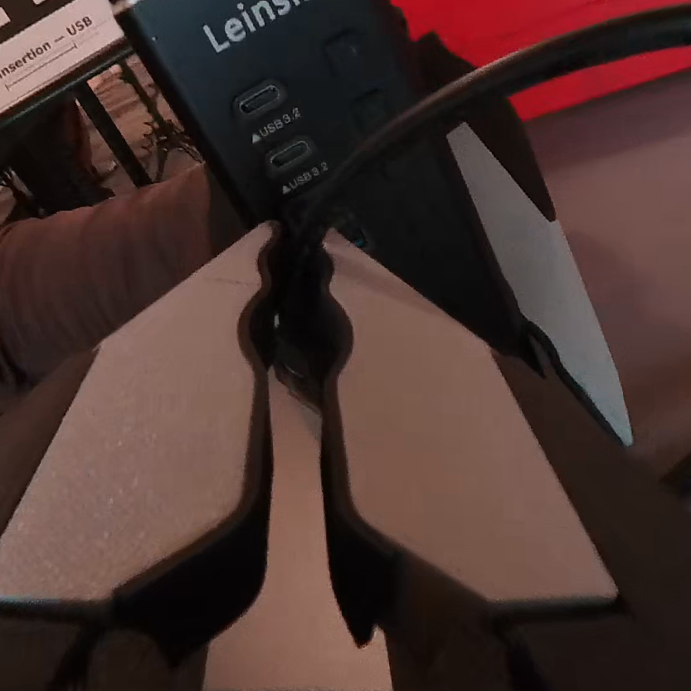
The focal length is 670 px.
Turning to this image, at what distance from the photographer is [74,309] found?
0.389m

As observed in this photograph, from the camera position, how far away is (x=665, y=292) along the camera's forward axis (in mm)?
240

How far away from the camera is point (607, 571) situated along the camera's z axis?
71 millimetres

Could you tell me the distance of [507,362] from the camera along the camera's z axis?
9.8cm

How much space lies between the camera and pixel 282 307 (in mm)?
134

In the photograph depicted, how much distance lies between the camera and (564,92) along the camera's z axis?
0.340 m

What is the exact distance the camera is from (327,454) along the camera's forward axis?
8.3 centimetres

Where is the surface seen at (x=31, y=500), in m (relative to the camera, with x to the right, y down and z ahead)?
(-0.035, 0.017, 0.073)

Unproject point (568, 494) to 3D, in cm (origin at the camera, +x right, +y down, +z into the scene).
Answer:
(2.5, 1.6, 7.9)

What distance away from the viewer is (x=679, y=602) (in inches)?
2.73

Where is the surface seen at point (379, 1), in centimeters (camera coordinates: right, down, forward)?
(0.6, -6.9, 12.7)

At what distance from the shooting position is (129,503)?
0.074 meters
